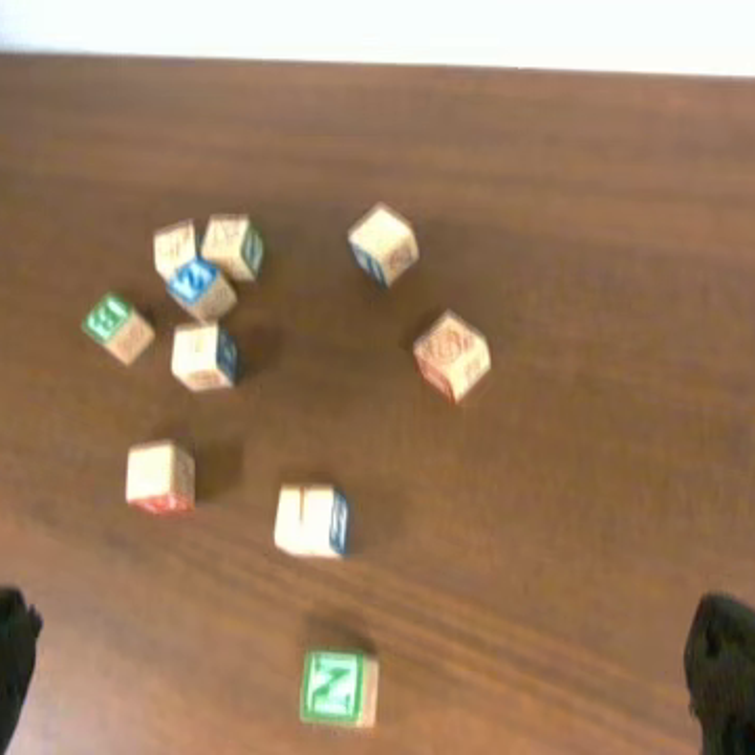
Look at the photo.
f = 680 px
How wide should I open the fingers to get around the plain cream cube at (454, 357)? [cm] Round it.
About 4 centimetres across.
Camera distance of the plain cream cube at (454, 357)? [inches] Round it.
About 15 inches from the camera.
